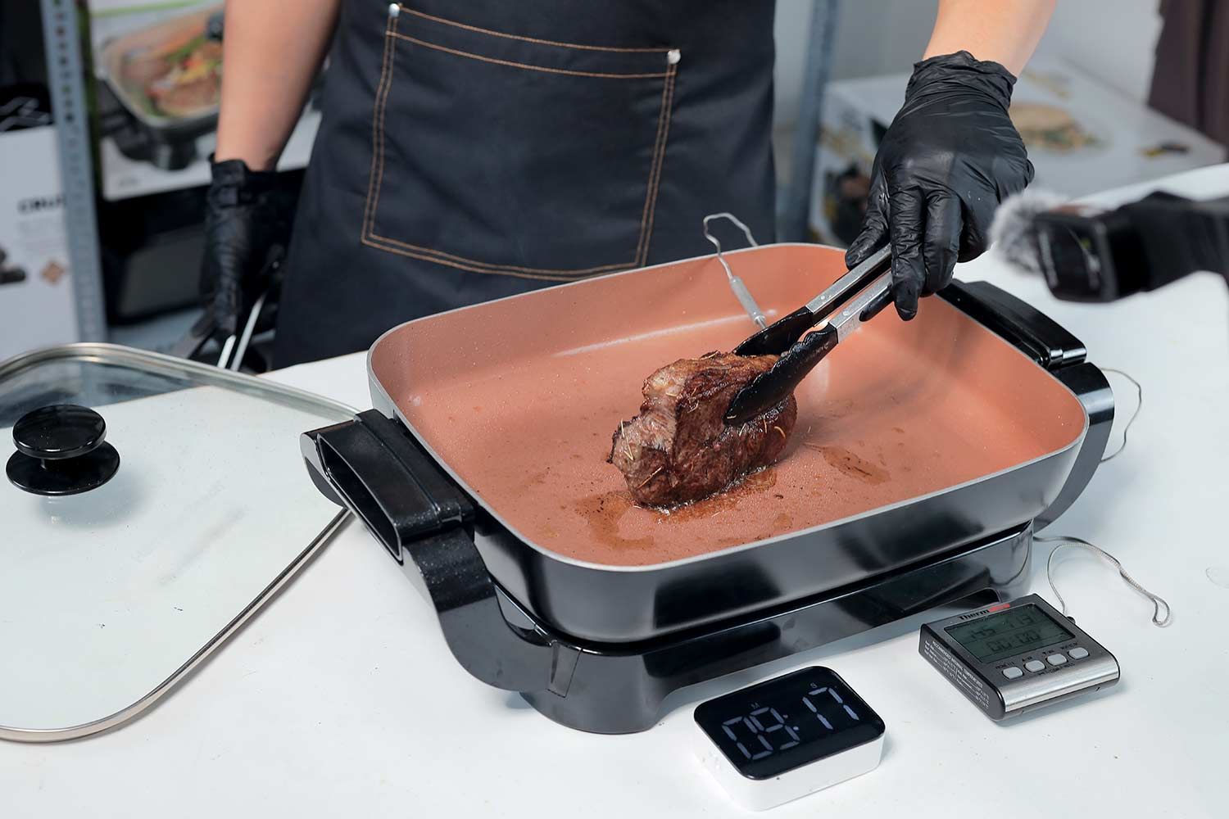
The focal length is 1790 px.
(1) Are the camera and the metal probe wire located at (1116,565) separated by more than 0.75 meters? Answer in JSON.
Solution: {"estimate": true}
